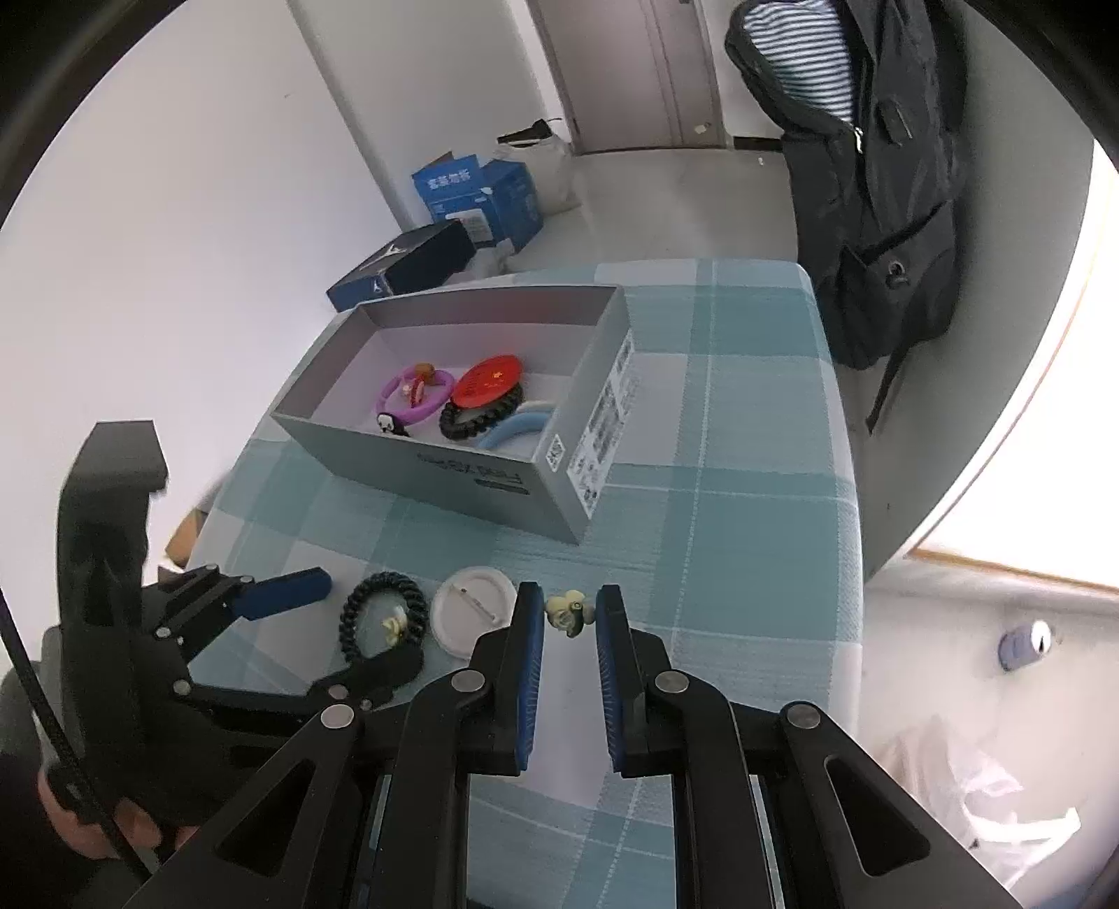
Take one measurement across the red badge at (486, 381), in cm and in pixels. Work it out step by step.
Actual size ≈ 4.5 cm
Edges: (450, 402), (521, 362)
Size in the image = sqrt((521 - 450)^2 + (402 - 362)^2) = 81 px
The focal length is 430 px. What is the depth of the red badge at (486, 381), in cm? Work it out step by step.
Distance = focal length * actual size / size in the image = 430 * 4.5 / 81 = 23.9 cm
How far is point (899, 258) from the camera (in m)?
0.238
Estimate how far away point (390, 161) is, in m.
1.000
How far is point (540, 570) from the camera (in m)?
0.180
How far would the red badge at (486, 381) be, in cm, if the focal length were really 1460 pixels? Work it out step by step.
Distance = focal length * actual size / size in the image = 1460 * 4.5 / 81 = 81.1 cm
